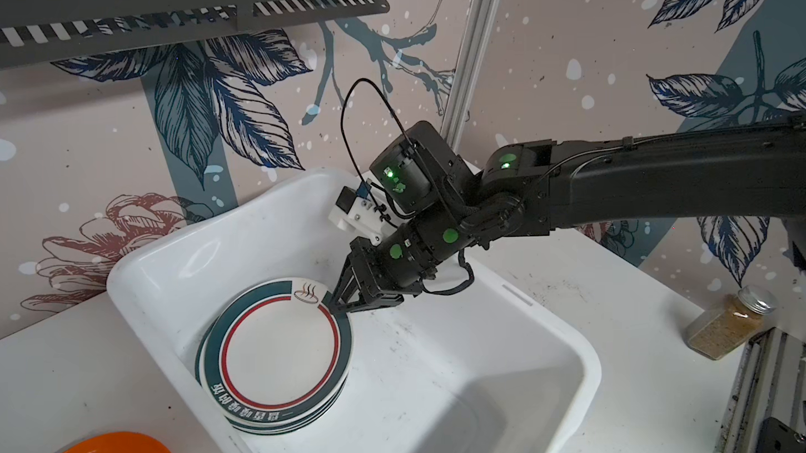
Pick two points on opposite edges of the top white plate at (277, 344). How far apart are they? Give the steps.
True size ≈ 19.0 cm
Edges: (234, 298), (322, 415)
Size in the image = sqrt((322 - 234)^2 + (415 - 298)^2) = 146 px
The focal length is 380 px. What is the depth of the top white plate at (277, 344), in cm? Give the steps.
Distance = focal length * true size / size in the image = 380 * 19.0 / 146 = 49.5 cm
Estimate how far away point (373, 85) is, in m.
0.687
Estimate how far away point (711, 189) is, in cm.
26.4
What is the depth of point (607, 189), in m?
0.290
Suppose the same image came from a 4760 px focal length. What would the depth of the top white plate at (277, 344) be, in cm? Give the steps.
Distance = focal length * true size / size in the image = 4760 * 19.0 / 146 = 619.5 cm
